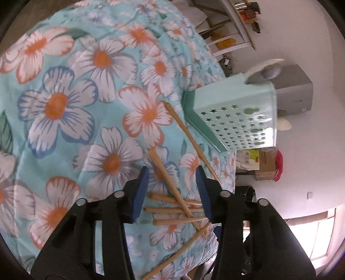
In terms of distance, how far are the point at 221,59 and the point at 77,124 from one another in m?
1.970

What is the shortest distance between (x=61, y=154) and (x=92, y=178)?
31mm

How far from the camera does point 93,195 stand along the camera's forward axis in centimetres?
8.3

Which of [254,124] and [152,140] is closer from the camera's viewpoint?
[152,140]

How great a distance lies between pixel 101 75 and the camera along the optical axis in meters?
0.091

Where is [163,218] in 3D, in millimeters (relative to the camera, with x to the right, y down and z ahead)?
(-12, 97, 136)

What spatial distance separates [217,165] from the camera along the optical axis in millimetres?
281

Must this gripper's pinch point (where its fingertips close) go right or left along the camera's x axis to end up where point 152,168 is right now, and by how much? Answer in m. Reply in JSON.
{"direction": "left", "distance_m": 0.022}

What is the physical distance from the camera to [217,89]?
0.179 metres

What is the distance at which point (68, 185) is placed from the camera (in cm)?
6.9

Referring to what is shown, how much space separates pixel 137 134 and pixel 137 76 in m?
0.058

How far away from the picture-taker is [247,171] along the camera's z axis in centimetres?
164.5

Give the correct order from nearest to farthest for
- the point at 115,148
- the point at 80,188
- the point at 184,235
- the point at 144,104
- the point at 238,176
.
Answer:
the point at 80,188 < the point at 115,148 < the point at 144,104 < the point at 184,235 < the point at 238,176

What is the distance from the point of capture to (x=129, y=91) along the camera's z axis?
11.4 centimetres

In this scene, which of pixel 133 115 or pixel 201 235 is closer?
pixel 133 115

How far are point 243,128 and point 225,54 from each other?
2.036 metres

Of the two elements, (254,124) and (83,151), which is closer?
(83,151)

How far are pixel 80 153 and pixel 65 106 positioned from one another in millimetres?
37

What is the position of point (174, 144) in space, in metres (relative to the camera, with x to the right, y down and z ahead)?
(0.001, 0.009, 0.163)

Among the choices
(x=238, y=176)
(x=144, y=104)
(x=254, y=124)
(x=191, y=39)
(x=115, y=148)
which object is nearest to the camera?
(x=115, y=148)

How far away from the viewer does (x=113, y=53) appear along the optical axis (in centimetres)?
9.5

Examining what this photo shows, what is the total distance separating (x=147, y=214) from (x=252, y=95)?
18.5cm

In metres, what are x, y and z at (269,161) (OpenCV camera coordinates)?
(1.220, 0.302, 1.339)

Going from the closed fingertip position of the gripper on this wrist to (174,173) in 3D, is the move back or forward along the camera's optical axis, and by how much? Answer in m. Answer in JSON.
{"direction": "forward", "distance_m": 0.031}

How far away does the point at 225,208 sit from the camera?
0.067 m

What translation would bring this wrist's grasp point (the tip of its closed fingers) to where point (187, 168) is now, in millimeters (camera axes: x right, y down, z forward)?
(21, 10, 54)

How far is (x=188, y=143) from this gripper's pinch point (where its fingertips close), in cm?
6.0
